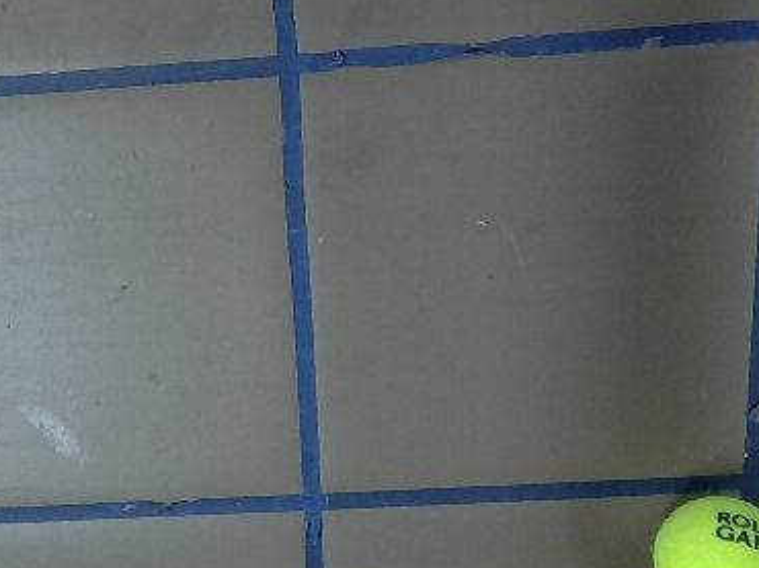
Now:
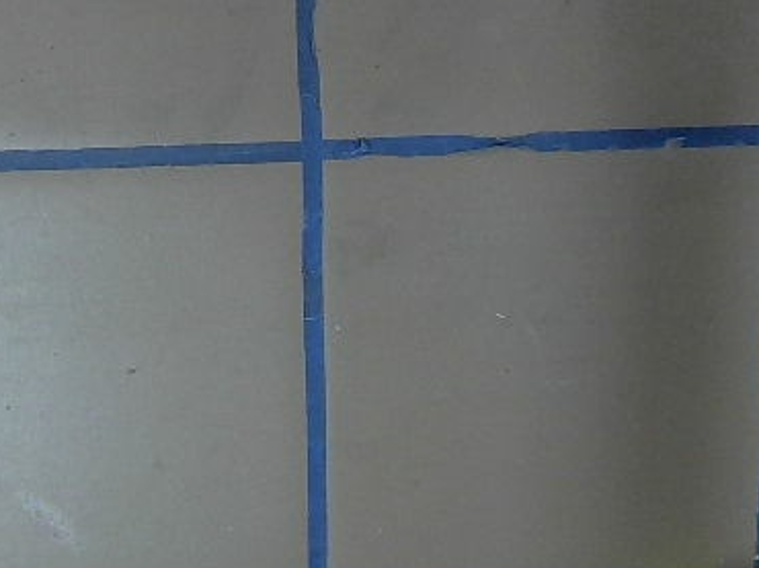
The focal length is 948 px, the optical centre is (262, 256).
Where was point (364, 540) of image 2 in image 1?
[355, 445]
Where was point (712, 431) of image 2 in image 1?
[698, 332]
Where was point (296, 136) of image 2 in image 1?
[272, 51]
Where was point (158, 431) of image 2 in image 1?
[152, 345]
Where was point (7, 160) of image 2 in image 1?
out of view
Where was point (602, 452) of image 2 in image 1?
[587, 354]
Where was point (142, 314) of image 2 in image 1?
[131, 232]
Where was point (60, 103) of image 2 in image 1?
[40, 27]
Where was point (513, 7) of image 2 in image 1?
out of view
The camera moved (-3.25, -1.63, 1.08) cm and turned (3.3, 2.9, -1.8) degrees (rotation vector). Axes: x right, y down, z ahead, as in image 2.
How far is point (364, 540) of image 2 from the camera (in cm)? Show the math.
Same point in image 1: (355, 445)
Lens distortion: small
Without the rotation = (355, 445) rotated by (-3.3, -2.9, 1.8) degrees = (301, 504)
Shift in x = 301 - 364 = -63 px
Pixels from centre = 301 - 262 = 39 px
Depth = (focal length · move right - pixels from centre · move ahead) / shift = (948 · (-3.25) - 39 · 1.08) / (-63) = (-3081 - 42.12) / (-63) = -3123.12 / (-63) = 49.6 cm
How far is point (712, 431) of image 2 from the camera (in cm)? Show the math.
Same point in image 1: (698, 332)
Lens distortion: small
Without the rotation = (698, 332) rotated by (-3.3, -2.9, 1.8) degrees = (640, 398)
Shift in x = 640 - 712 = -72 px
Pixels from centre = 640 - 262 = 378 px
Depth = (focal length · move right - pixels from centre · move ahead) / shift = (948 · (-3.25) - 378 · 1.08) / (-72) = (-3081 - 408.24) / (-72) = -3489.24 / (-72) = 48.5 cm
